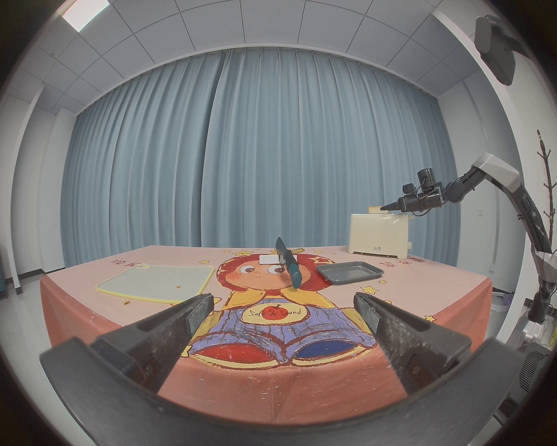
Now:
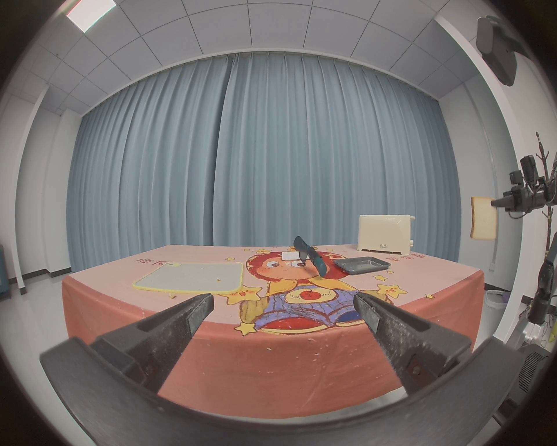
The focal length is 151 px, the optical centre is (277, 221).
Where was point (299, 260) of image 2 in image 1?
[279, 264]
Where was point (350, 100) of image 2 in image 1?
[345, 96]
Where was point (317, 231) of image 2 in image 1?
[310, 232]
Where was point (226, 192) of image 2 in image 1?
[215, 191]
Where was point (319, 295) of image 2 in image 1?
[286, 314]
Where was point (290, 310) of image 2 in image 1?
[241, 332]
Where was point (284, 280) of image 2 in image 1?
[251, 289]
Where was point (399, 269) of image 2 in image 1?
[394, 278]
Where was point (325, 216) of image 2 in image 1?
[317, 216]
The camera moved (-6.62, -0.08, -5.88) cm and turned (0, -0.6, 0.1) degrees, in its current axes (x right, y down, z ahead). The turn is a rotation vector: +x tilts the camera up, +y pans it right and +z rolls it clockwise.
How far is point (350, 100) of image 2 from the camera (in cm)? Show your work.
Same point in image 1: (345, 96)
Lens distortion: too large to triangulate
Estimated depth ≈ 124.1 cm
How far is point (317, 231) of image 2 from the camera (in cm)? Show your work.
Same point in image 1: (310, 232)
Lens distortion: small
Without the rotation = (310, 232) rotated by (0, 0.6, -0.1) degrees = (312, 232)
Disparity in x = 312 - 317 = -5 px, too small to triangulate
Estimated depth ≈ 126.3 cm
